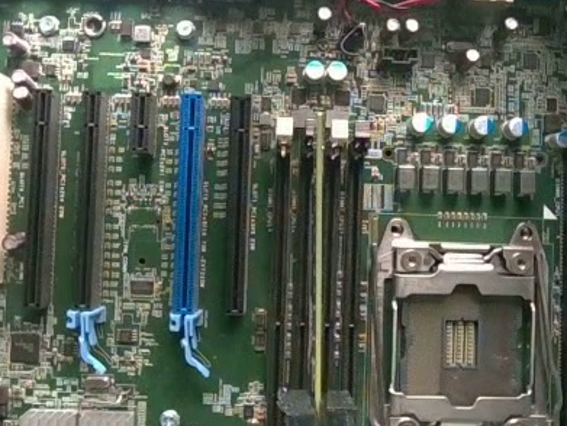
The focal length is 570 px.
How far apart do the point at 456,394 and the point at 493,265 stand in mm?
57

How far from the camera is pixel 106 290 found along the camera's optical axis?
244 mm

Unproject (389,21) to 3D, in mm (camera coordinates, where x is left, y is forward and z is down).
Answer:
(-44, 235, -80)

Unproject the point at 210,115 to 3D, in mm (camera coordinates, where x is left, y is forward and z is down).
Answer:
(31, 246, -42)

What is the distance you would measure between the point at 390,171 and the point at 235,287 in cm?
8.3

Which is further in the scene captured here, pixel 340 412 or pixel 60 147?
pixel 60 147

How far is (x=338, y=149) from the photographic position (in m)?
0.236

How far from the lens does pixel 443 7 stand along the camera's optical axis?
0.810 ft

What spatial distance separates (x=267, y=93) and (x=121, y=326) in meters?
0.118

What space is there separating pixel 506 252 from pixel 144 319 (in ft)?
0.514

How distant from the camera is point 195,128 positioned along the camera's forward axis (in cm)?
23.5

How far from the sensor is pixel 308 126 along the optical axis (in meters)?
0.228

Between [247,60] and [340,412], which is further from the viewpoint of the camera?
[247,60]

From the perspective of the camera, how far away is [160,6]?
246 millimetres

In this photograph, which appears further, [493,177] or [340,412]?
[493,177]

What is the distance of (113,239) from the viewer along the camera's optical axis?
0.801 ft

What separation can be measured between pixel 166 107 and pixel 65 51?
50 mm

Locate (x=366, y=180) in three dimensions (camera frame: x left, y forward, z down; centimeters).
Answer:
(-3.6, 24.7, -1.4)

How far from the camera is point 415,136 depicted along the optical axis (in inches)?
9.72

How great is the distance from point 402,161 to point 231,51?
0.088 meters

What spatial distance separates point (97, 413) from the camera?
0.239m
